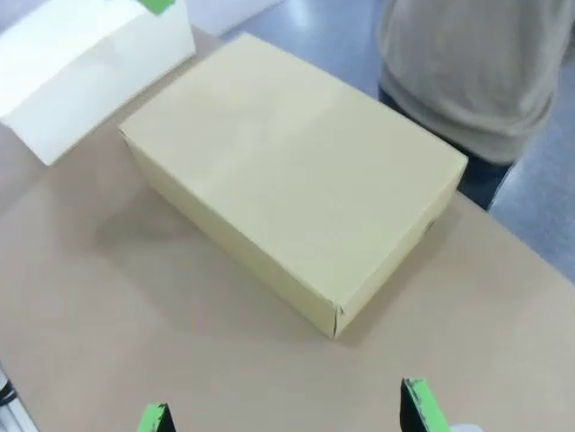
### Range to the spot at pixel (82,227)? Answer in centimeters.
around 56 cm

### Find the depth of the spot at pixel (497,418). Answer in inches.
around 16 in

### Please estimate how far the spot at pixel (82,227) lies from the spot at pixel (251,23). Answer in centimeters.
around 216 cm

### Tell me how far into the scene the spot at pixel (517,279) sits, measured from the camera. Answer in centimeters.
around 48 cm

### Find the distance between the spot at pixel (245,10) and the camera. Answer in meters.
around 2.41 m

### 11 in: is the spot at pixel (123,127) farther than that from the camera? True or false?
true

